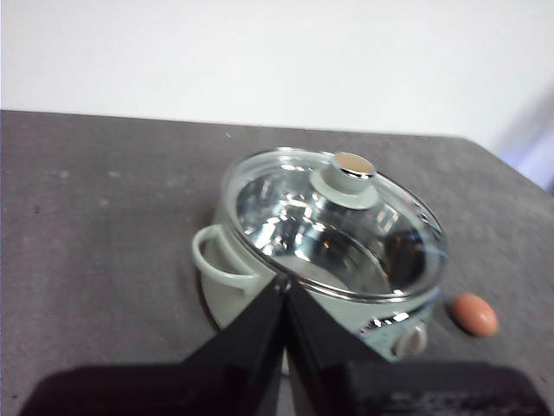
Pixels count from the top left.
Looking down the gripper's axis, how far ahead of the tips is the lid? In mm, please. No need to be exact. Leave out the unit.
356

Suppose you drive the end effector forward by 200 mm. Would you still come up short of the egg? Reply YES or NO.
YES

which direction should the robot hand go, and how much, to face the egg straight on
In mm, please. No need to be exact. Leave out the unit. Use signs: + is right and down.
+238, +225

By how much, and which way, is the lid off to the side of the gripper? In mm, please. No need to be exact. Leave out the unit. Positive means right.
+40

